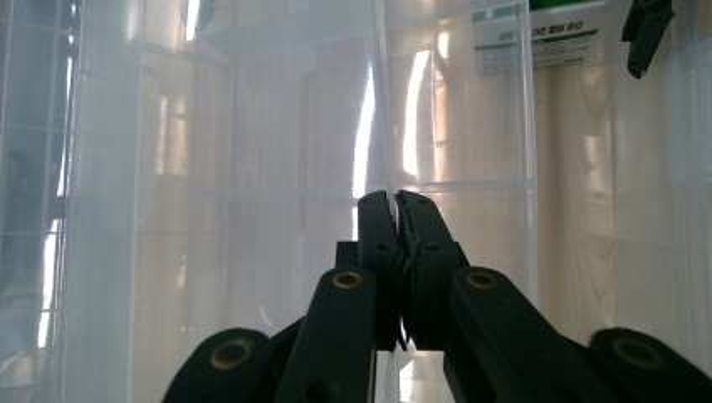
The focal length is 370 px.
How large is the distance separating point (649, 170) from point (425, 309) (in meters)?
0.246

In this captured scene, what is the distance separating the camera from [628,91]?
24.8 centimetres

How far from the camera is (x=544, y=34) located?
8.64 inches

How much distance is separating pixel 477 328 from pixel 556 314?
0.238 metres

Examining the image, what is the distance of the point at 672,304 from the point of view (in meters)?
0.235

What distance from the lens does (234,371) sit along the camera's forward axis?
54 millimetres

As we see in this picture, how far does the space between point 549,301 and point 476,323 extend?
23.5 cm

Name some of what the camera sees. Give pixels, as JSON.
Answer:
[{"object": "box", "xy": [252, 168]}]

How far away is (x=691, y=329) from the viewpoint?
23.1cm

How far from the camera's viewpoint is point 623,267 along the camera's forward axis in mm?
245

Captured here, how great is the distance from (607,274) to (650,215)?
4.8cm

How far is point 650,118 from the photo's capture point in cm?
24.3

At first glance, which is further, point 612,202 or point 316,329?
point 612,202

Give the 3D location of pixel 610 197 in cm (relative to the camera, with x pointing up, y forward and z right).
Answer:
(0.3, 24.9, 17.5)

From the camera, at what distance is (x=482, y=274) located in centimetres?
7.5

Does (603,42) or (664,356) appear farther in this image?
(603,42)

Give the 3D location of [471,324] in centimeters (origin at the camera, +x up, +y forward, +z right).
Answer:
(-2.2, 6.4, 2.0)
